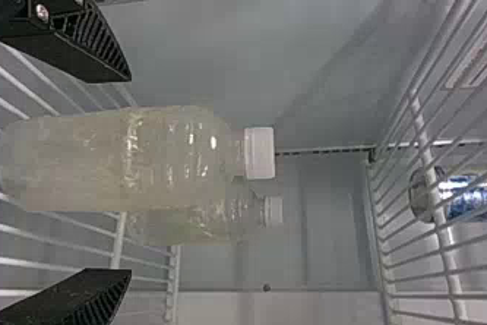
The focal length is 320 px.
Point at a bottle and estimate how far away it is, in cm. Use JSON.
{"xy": [132, 158], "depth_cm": 16.3}
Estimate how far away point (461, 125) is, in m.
0.393
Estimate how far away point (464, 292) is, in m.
0.398
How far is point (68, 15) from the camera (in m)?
0.129
